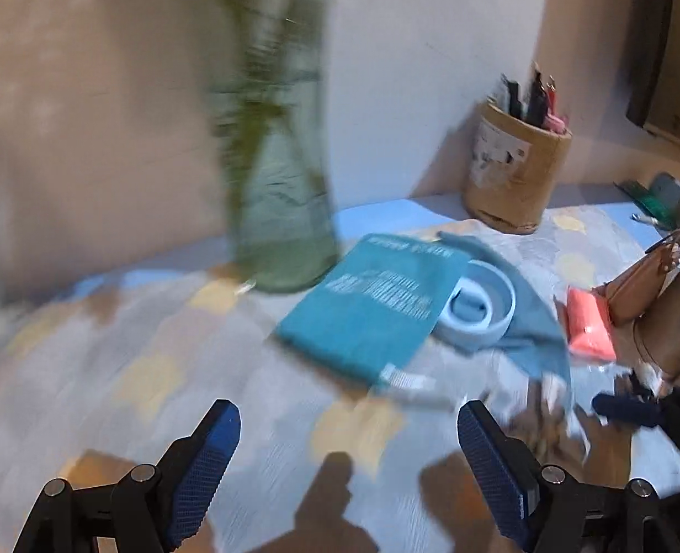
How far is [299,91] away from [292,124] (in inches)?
0.94

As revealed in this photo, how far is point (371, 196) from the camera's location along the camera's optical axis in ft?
1.124

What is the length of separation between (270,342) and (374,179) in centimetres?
19.6

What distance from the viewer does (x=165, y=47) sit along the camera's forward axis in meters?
0.180

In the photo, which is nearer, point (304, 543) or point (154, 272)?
point (304, 543)

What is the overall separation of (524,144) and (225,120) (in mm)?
241

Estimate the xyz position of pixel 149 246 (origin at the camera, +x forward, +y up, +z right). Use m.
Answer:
(0.290, 0.033, -0.182)

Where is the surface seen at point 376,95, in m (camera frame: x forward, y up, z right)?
(0.265, 0.159, 0.030)

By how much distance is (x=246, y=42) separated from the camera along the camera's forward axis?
14.9 centimetres

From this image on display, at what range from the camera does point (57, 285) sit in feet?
0.869

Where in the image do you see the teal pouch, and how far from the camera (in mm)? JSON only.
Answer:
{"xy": [377, 310], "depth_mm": 214}

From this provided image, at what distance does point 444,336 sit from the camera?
8.66 inches

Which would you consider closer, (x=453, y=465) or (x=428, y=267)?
(x=453, y=465)

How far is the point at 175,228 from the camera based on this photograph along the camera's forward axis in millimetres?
290

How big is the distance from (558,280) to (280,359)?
250 mm

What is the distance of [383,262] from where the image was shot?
247 mm

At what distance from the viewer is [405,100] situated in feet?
0.907

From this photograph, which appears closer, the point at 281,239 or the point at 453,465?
the point at 453,465
